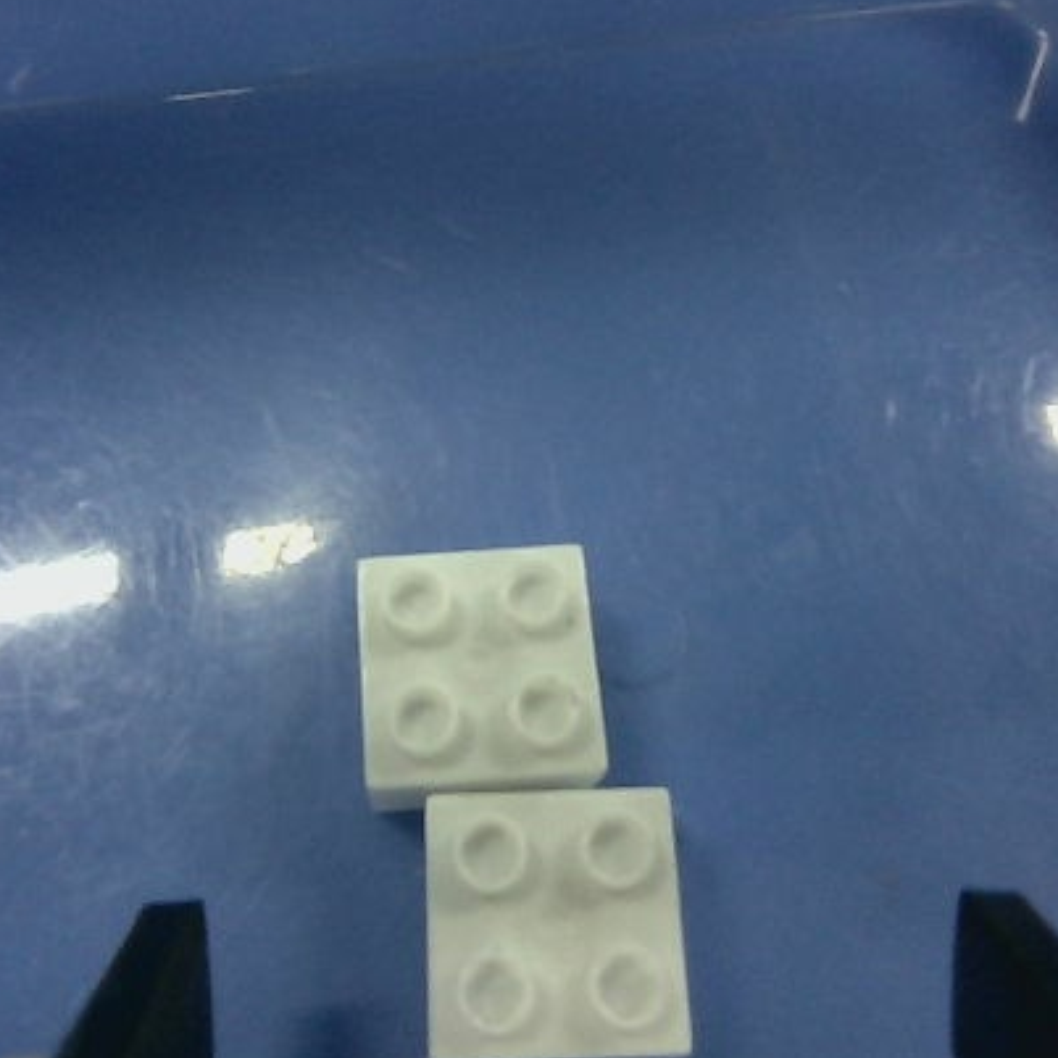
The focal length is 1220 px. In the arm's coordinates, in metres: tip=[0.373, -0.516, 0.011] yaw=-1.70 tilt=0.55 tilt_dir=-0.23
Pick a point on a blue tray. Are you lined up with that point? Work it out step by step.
Blue tray: pixel (814, 235)
Going straight down, the gripper lands at: (577, 933)
Error right in the image ≈ 0.048 m
Error up in the image ≈ 0.117 m
Image right, in the arm's axes = (cos(yaw), sin(yaw)) = (cos(-1.70), sin(-1.70)) = (-0.129, -0.992)
Image up, in the arm's axes = (-sin(yaw), cos(yaw)) = (0.992, -0.129)
Move = error right * image right + error up * image up = 0.048 * (-0.129, -0.992) + 0.117 * (0.992, -0.129) = (0.110, -0.063) m
New position = tip + move = (0.373, -0.516) + (0.110, -0.063) = (0.483, -0.579) m
Distance to move = sqrt(0.110^2 + (-0.063)^2) = 0.127 m
Lined up (within 0.02 m)? 0.127 >= 0.02, so no
